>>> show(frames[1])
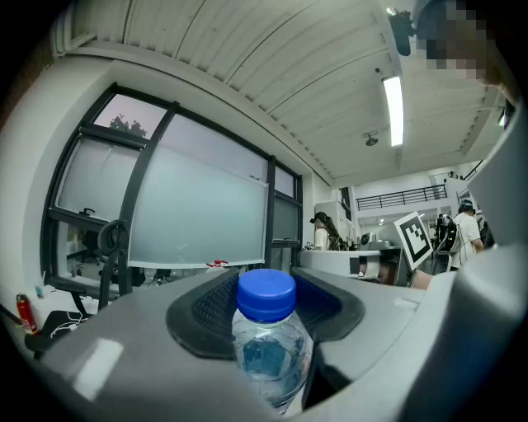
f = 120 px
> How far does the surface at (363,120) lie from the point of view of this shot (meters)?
1.33 m
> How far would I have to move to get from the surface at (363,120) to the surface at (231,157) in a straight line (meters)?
2.09 m
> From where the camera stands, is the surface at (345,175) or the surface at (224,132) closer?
The surface at (224,132)
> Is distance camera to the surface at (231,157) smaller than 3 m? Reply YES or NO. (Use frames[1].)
YES
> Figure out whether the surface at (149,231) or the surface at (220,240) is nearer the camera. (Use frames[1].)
The surface at (149,231)
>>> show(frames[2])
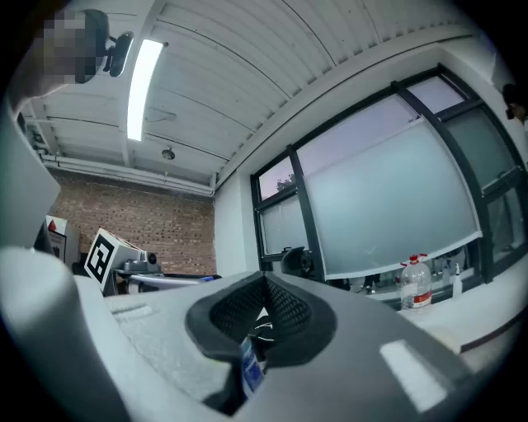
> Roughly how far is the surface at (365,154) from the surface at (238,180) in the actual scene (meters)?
1.81 m
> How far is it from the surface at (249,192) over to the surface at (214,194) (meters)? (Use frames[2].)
0.89 m
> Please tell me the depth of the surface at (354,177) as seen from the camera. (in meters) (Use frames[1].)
2.83 m
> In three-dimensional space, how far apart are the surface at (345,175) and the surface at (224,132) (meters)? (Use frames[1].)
3.13 m
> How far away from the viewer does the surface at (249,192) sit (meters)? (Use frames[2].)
2.13 m
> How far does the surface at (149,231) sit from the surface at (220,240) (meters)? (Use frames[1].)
0.74 m
